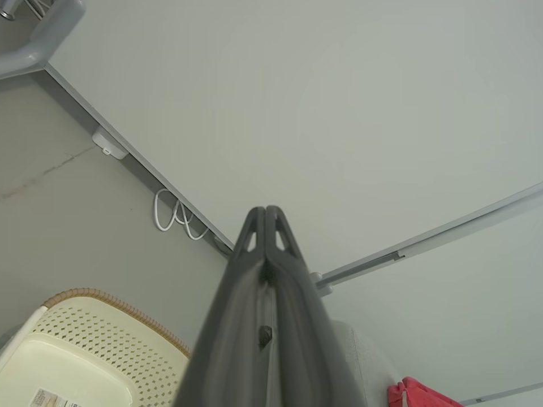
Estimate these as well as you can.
> distance from camera to the seat at (x=358, y=350)? A rough figure will do. Spell it out.
Six hundred thirty-eight millimetres.
> How far off is the clothing at (x=417, y=394) from whoever took this picture? A rough figure will do. Spell it out.
Five hundred thirty-nine millimetres.
> What's the range from the camera to the basket at (x=98, y=297)? A rough figure will do. Spell it out.
Four hundred one millimetres.
> Tell which is farther away: point (x=119, y=233) or point (x=78, y=319).
Point (x=119, y=233).
> How much further away from here is point (x=121, y=123) than point (x=486, y=31)? A rough figure will do. Spell it out.
One hundred fifty-six millimetres.
> Say which is nearer to the lens: point (x=51, y=216) or point (x=474, y=356).
Point (x=51, y=216).
> Depth to point (x=136, y=359), please. A rough figure will do. Spell it out.
Four hundred eighty-six millimetres.
> The seat at (x=358, y=350) is how far from point (x=474, y=356)? A rough figure will do. Spell it out.
Nine hundred thirty millimetres.
